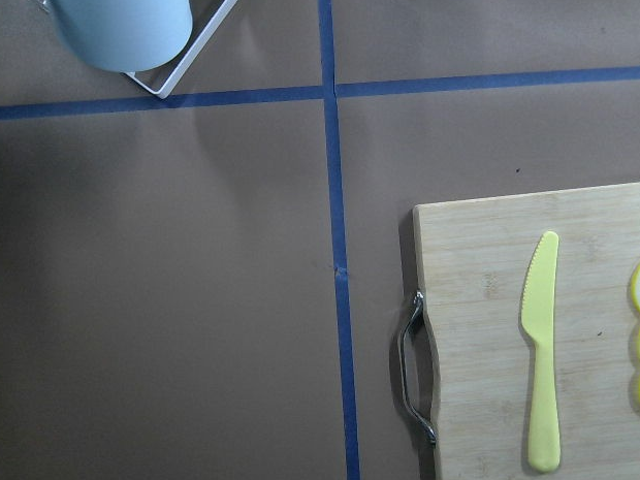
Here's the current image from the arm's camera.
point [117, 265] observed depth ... 0.361 metres
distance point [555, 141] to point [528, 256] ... 0.091 metres
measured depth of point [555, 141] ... 0.363 metres
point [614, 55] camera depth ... 0.362 metres
